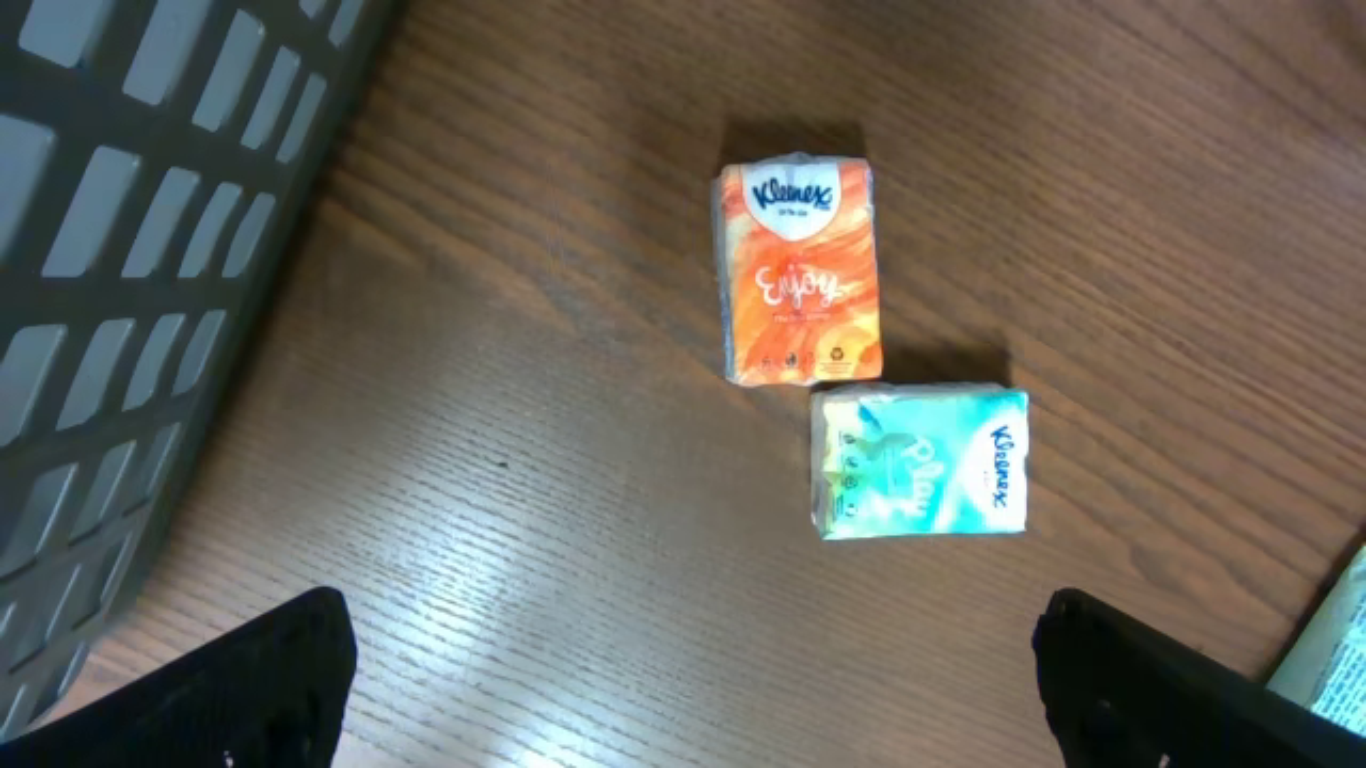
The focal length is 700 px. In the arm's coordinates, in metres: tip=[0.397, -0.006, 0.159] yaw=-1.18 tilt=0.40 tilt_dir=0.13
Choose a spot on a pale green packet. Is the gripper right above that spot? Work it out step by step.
Pale green packet: pixel (918, 446)
Spot straight below the gripper: (638, 445)
Error right in the picture ≈ 0.095 m
Error up in the picture ≈ 0.004 m
Picture right, in the arm's axes = (cos(yaw), sin(yaw)) = (cos(-1.18), sin(-1.18)) = (0.381, -0.925)
Picture up, in the arm's axes = (-sin(yaw), cos(yaw)) = (0.925, 0.381)
Move = error right · picture right + error up · picture up = 0.095 · (0.381, -0.925) + 0.004 · (0.925, 0.381) = (0.040, -0.086) m
Target = tip + move = (0.397, -0.006) + (0.040, -0.086) = (0.437, -0.092) m
Distance to move = √(0.040² + (-0.086)²) = 0.095 m
Lined up (within 0.02 m)? 0.095 ≥ 0.02, so no
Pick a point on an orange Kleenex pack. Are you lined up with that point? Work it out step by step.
Orange Kleenex pack: pixel (795, 199)
Spot straight below the gripper: (638, 445)
Error right in the picture ≈ 0.051 m
Error up in the picture ≈ 0.086 m
Picture right, in the arm's axes = (cos(yaw), sin(yaw)) = (cos(-1.18), sin(-1.18)) = (0.381, -0.925)
Picture up, in the arm's axes = (-sin(yaw), cos(yaw)) = (0.925, 0.381)
Move = error right · picture right + error up · picture up = 0.051 · (0.381, -0.925) + 0.086 · (0.925, 0.381) = (0.099, -0.014) m
Target = tip + move = (0.397, -0.006) + (0.099, -0.014) = (0.496, -0.020) m
Distance to move = √(0.099² + (-0.014)²) = 0.100 m
Lined up (within 0.02 m)? 0.100 ≥ 0.02, so no
